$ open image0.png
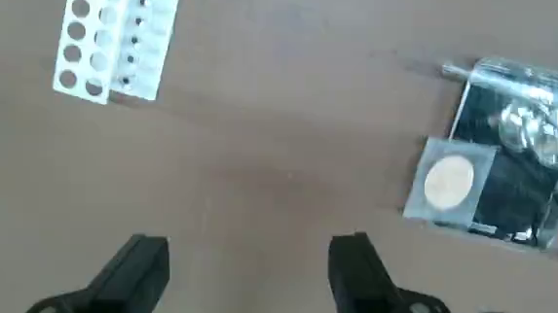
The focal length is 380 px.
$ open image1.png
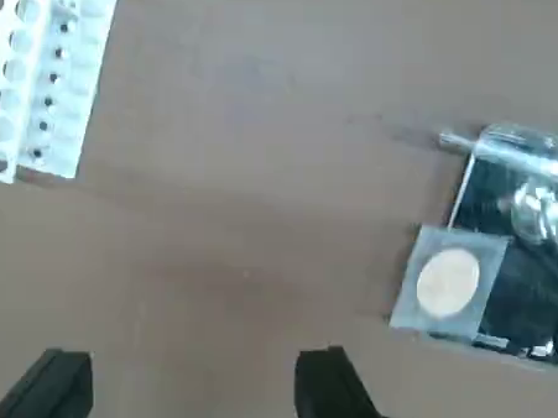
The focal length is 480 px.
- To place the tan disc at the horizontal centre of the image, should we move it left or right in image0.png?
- left
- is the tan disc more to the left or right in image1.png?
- right
